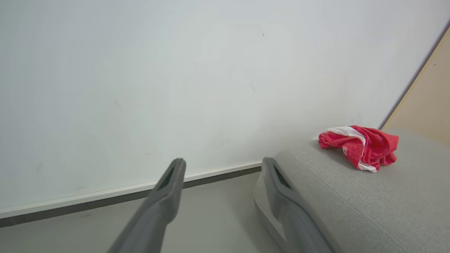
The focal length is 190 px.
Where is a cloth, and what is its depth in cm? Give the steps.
Pixel: (367, 145)
Edge pixels: (354, 165), (361, 126)
Size in pixels = sqrt((361 - 354)**2 + (165 - 126)**2) = 40 px
Real size ~ 11.0 cm
Depth = focal length * real size / size in pixels = 190 * 11.0 / 40 = 52.2 cm
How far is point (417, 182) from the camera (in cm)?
48.2
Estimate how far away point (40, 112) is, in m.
0.431
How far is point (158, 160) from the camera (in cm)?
67.0
